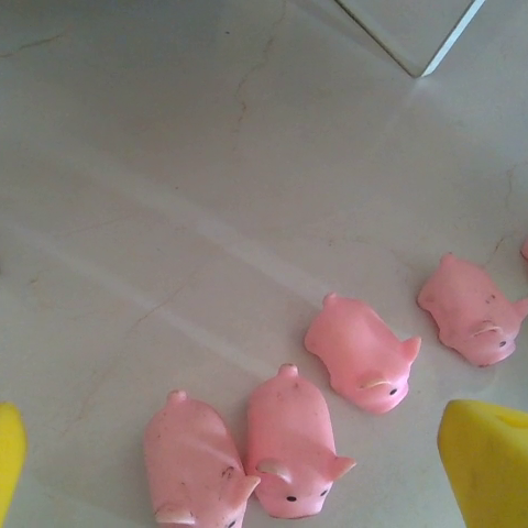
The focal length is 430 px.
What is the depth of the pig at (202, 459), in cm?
13.6
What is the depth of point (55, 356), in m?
0.162
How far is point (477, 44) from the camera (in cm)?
31.3
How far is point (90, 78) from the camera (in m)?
0.227
